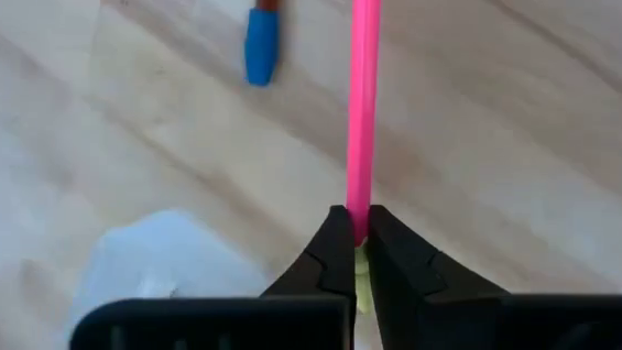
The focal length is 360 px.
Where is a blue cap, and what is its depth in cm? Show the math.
Position in the image: (261, 36)
Opposite edges: (261, 10), (261, 86)
Size in the image = 86 - 10 = 76 px
Actual size ≈ 2.4 cm
Depth = focal length · actual size / size in the image = 360 · 2.4 / 76 = 11.4 cm
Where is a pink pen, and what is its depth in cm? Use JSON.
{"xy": [364, 48], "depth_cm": 8.9}
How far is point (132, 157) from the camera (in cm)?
15.6
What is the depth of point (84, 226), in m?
0.184
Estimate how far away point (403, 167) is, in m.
0.118
